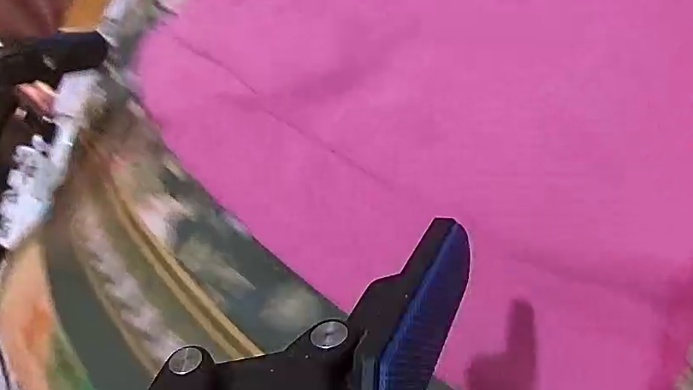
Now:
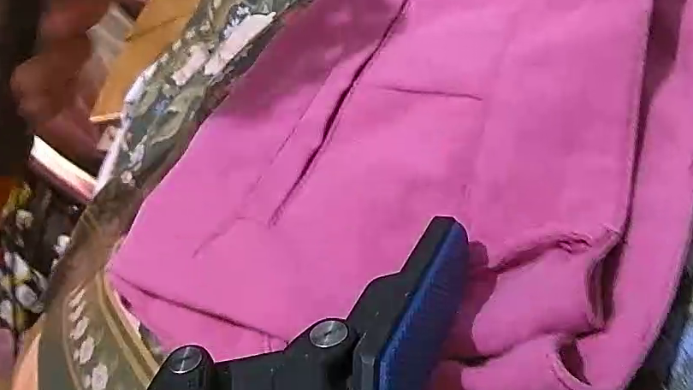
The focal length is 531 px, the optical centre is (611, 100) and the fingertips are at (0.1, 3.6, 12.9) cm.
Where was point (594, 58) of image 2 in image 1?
[575, 56]
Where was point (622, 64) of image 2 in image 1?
[596, 65]
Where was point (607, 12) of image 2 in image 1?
[589, 21]
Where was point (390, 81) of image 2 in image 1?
[386, 49]
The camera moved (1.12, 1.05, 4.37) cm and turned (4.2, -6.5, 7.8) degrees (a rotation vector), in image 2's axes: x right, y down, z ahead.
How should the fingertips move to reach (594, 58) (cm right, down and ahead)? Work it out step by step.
Match in image 1: (575, 56)
Lens distortion: small
Without the rotation = (575, 56) rotated by (-4.2, 6.5, -7.8) degrees = (632, 96)
Parallax in x = 632 − 594 = 38 px
Pixels from centre = 632 − 611 = 21 px
Depth = (focal length × move right − pixels from centre × move ahead) / parallax = (531 × 1.12 − 21 × 4.37) / 38 = (594.72 − 91.77) / 38 = 502.95 / 38 = 13.2 cm
Right of the camera = (x − centre x) × depth / focal length = (594 − 611) × 13.2 / 531 = -0.4 cm
Down from the camera = (y − centre y) × depth / focal length = (58 − 100) × 13.2 / 531 = -1.0 cm
Offset = (right, down, depth) − fingertips = (-0.4, -1.0, 13.2) − (0.1, 3.6, 12.9) = (-0.5, -4.6, 0.3) cm
Between the fingers? no
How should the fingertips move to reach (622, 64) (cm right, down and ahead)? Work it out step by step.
Match in image 1: (596, 65)
Lens distortion: small
Without the rotation = (596, 65) rotated by (-4.2, 6.5, -7.8) degrees = (654, 102)
Parallax in y = 102 − 64 = 38 px
Pixels from centre = 102 − 100 = 2 px
Depth = (focal length × move down − pixels from centre × move ahead) / parallax = (531 × 1.05 − 2 × 4.37) / 38 = (557.55 − 8.74) / 38 = 548.81 / 38 = 14.4 cm
Right of the camera = (x − centre x) × depth / focal length = (622 − 611) × 14.4 / 531 = 0.3 cm
Down from the camera = (y − centre y) × depth / focal length = (64 − 100) × 14.4 / 531 = -1.0 cm
Offset = (right, down, depth) − fingertips = (0.3, -1.0, 14.4) − (0.1, 3.6, 12.9) = (0.2, -4.6, 1.5) cm
Between the fingers? no
